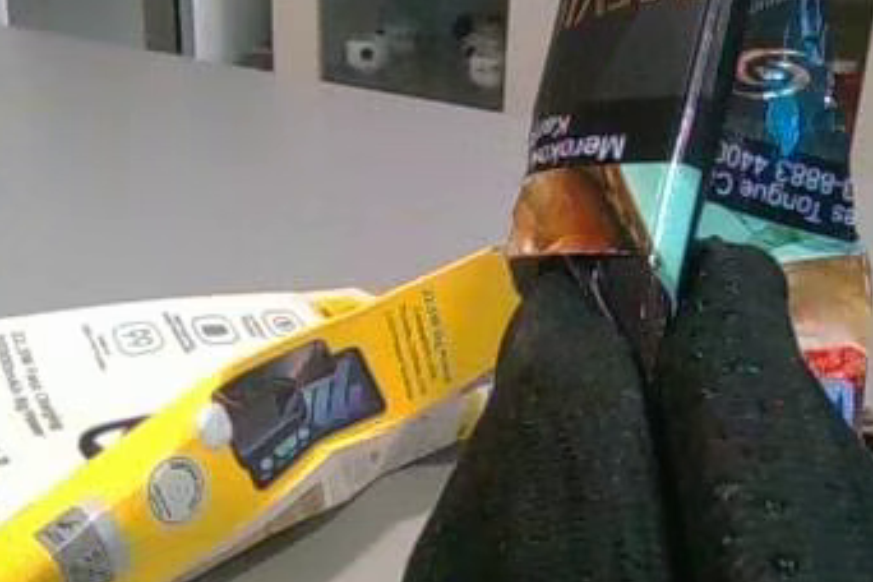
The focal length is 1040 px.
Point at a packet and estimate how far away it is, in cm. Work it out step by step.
Pixel: (297, 425)
Edges: (115, 441), (192, 576)
Size in pixels = sqrt((192 - 115)**2 + (576 - 441)**2) = 155 px
True size ~ 3.5 cm
Distance from the camera = focal length * true size / size in pixels = 1040 * 3.5 / 155 = 23.5 cm
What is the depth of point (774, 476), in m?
0.07
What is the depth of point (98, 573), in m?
0.21
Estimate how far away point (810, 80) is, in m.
0.11
